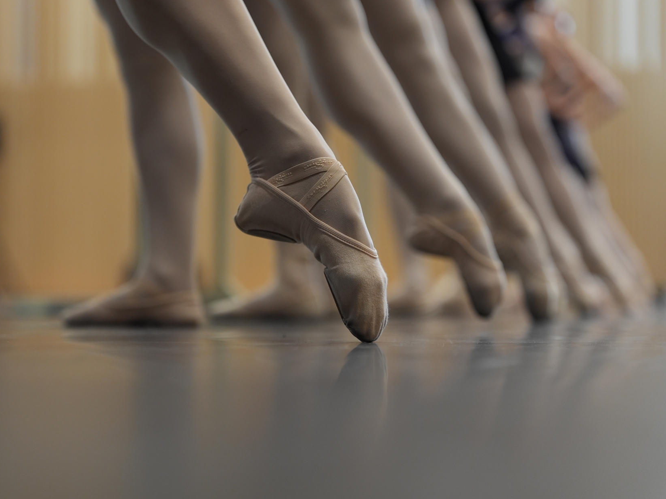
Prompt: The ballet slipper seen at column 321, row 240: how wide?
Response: 61 mm.

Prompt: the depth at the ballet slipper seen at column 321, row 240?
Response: 1142 mm.

